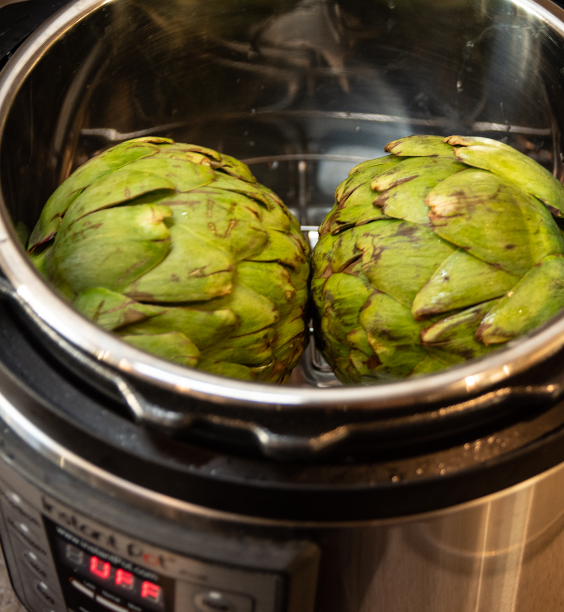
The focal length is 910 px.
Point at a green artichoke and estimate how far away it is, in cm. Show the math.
Pixel: (180, 258)
Opposite edges: (57, 189), (304, 328)
Span in pixels = √((304 - 57)² + (328 - 189)²) = 283 px
Actual span ≈ 10.7 cm
Distance = focal length · actual span / span in pixels = 910 · 10.7 / 283 = 34.4 cm
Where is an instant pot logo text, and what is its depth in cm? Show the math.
Pixel: (107, 537)
Opposite edges: (42, 507), (173, 569)
Span in pixels = √((173 - 42)² + (569 - 507)²) = 145 px
Actual span ≈ 4.5 cm
Distance = focal length · actual span / span in pixels = 910 · 4.5 / 145 = 28.2 cm
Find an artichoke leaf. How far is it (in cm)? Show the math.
Pixel: (86, 181)
Opposite edges: (29, 241), (150, 136)
Span in pixels = √((150 - 29)² + (241 - 136)²) = 160 px
Actual span ≈ 6.5 cm
Distance = focal length · actual span / span in pixels = 910 · 6.5 / 160 = 37.0 cm
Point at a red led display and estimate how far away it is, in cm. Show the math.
Pixel: (124, 580)
Opposite edges: (90, 562), (160, 596)
Span in pixels = √((160 - 90)² + (596 - 562)²) = 78 px
Actual span ≈ 2.5 cm
Distance = focal length · actual span / span in pixels = 910 · 2.5 / 78 = 29.2 cm
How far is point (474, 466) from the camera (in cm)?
26.9
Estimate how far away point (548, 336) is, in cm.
27.7
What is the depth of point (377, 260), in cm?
34.9
